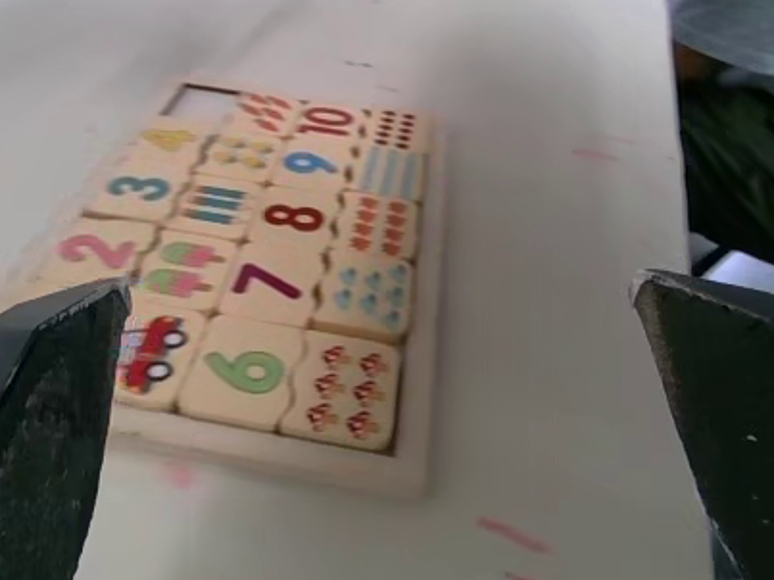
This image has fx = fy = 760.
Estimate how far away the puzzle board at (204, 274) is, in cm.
23.7
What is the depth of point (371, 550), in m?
0.168
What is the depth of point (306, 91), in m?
0.355
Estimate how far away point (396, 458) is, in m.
0.187
